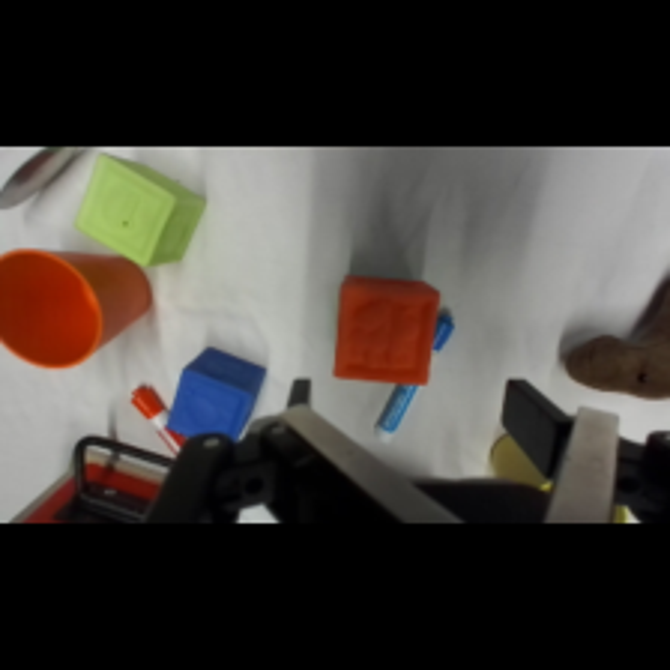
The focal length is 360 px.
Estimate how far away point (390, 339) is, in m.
0.23
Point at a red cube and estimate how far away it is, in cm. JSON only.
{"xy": [387, 327], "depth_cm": 22.3}
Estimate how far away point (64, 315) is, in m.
0.28
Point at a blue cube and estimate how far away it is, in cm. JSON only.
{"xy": [219, 393], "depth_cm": 27.4}
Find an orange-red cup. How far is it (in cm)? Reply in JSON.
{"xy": [58, 309], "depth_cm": 27.5}
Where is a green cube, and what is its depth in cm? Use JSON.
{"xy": [142, 213], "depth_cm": 24.1}
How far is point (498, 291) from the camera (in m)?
0.29
